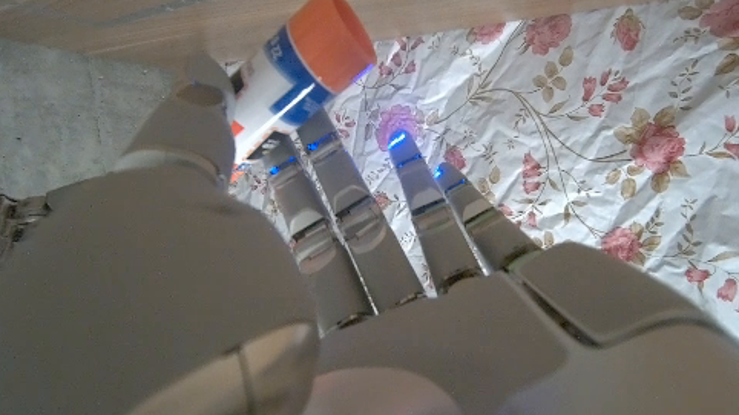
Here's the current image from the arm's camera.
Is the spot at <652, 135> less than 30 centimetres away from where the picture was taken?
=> no
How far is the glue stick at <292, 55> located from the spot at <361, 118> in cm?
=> 54.3
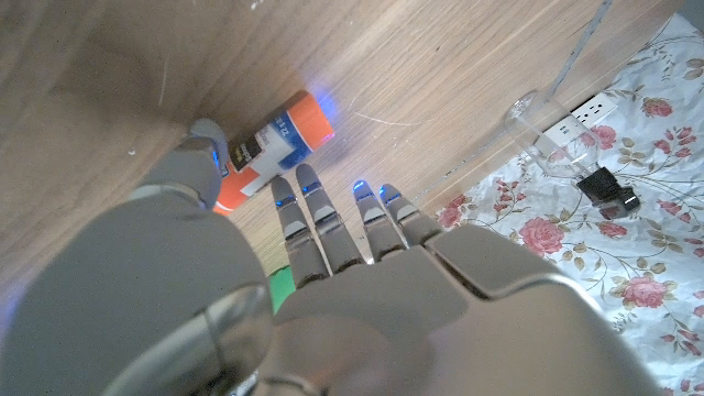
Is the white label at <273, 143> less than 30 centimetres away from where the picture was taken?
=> yes
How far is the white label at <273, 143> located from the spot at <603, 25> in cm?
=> 39.6
